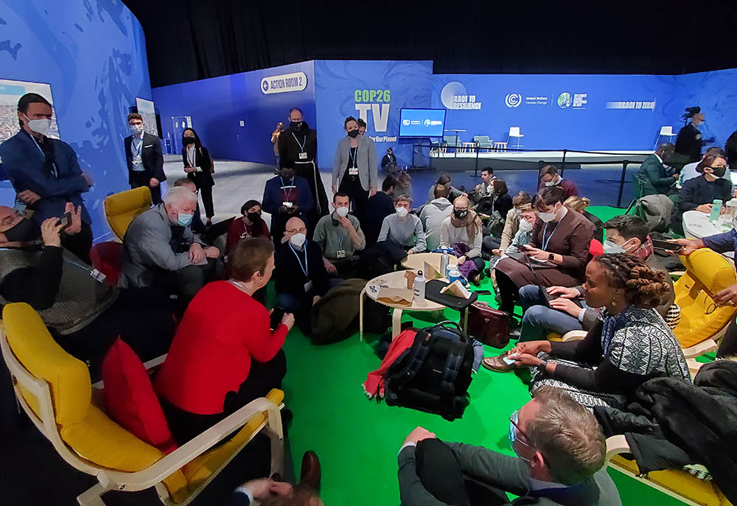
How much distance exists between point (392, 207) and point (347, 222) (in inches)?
40.3

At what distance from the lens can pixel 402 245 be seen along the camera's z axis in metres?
4.62

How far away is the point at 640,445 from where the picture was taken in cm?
166

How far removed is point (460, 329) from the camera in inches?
116

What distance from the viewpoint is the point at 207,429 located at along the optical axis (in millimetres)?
1680

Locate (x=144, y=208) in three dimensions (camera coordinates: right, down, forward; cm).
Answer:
(-203, -41, 368)

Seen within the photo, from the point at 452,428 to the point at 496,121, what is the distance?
12.9m

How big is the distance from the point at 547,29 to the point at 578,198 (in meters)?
9.33

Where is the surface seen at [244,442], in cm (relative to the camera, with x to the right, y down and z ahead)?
(-55, 85, 182)

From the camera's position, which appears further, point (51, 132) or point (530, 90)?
point (530, 90)

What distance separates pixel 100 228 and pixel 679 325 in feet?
21.1

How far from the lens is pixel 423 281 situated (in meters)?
3.25

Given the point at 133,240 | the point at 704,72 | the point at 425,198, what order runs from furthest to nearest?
the point at 704,72
the point at 425,198
the point at 133,240

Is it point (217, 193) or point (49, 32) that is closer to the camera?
point (49, 32)

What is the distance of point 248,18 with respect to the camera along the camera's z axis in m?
9.48

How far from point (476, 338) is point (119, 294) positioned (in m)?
2.77

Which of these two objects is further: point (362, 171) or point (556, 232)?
point (362, 171)

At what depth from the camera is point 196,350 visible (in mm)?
1802

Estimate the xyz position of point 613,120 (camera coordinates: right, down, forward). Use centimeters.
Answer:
(848, -459, 1409)

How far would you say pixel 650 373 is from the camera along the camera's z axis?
1871mm

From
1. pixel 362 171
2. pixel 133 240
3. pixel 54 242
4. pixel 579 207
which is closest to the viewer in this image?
pixel 54 242

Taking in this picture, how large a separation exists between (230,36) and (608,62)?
1073cm

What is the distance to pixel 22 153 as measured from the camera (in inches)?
127
